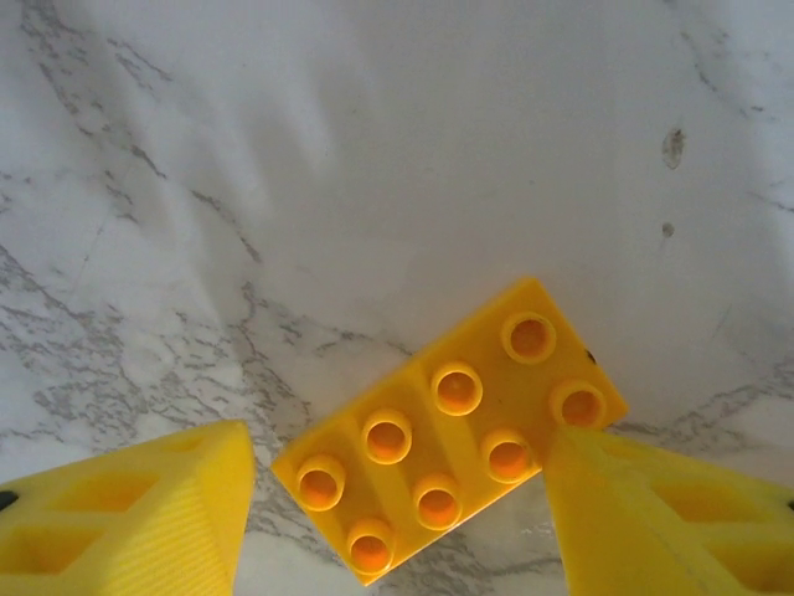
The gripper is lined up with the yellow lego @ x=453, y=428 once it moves 1 cm to the right and 1 cm up.
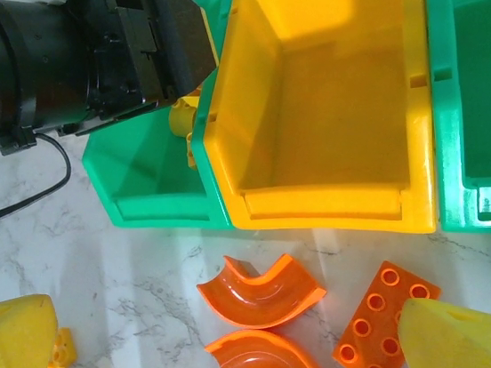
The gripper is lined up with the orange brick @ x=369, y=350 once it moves 8 cm to the right and 9 cm down.
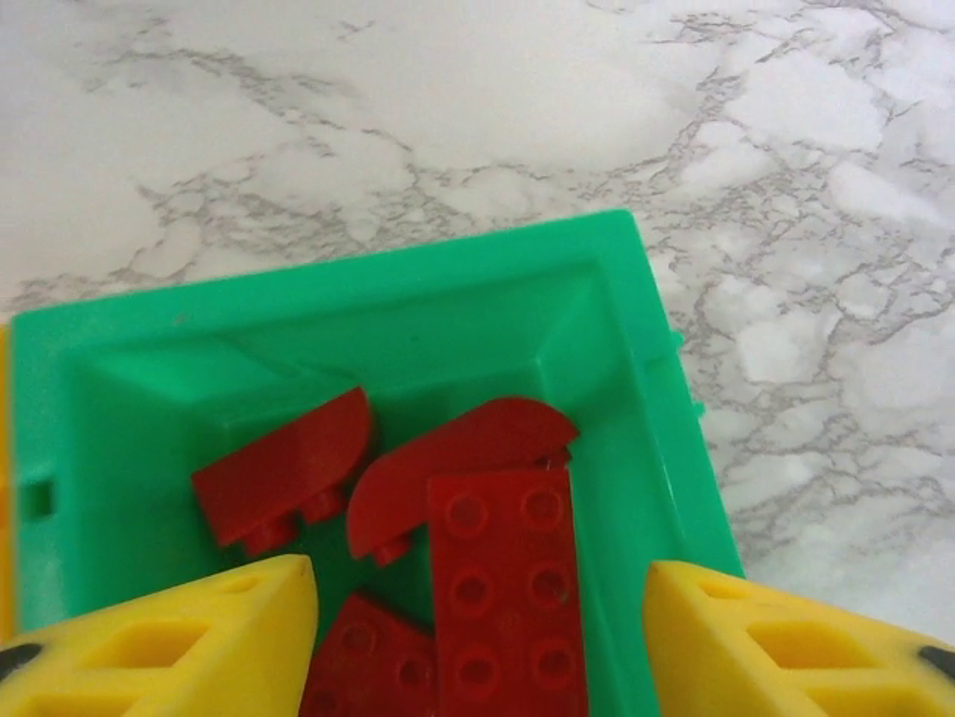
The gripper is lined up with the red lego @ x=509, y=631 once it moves 1 cm to the right and 3 cm down.
